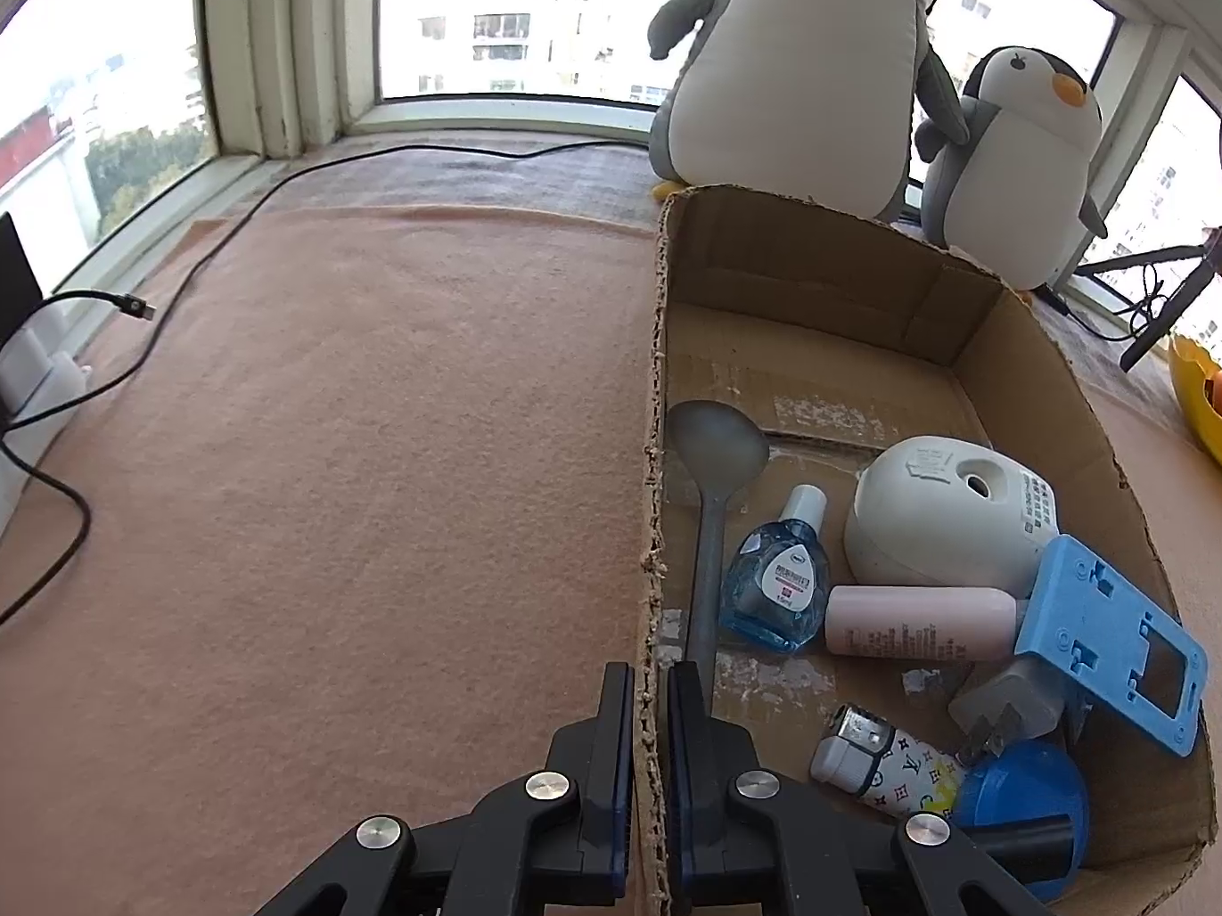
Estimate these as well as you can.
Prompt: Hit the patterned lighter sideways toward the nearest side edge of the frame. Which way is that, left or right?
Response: Right

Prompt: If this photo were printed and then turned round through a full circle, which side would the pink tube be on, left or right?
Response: Right

